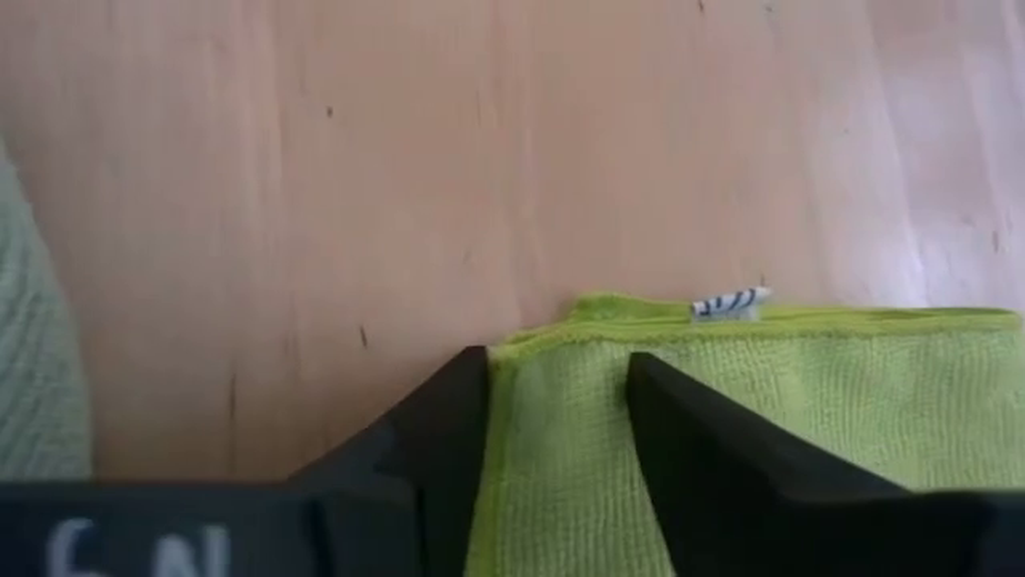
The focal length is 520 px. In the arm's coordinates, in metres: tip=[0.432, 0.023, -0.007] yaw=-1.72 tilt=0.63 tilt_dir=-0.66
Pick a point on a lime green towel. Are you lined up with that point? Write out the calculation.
Lime green towel: pixel (785, 379)
Spot straight below the gripper: (559, 380)
Gap right in the picture ≈ 0.055 m
Gap up in the picture ≈ 0.000 m
Picture right, in the arm's axes = (cos(yaw), sin(yaw)) = (cos(-1.72), sin(-1.72)) = (-0.149, -0.989)
Picture up, in the arm's axes = (-sin(yaw), cos(yaw)) = (0.989, -0.149)
Move = gap right × picture right + gap up × picture up = 0.055 × (-0.149, -0.989) + 0.000 × (0.989, -0.149) = (-0.008, -0.054) m
Target = tip + move = (0.432, 0.023) + (-0.008, -0.054) = (0.424, -0.031) m
Distance to move = √((-0.008)² + (-0.054)²) = 0.055 m
Lined up (within 0.02 m)? 0.055 ≥ 0.02, so no
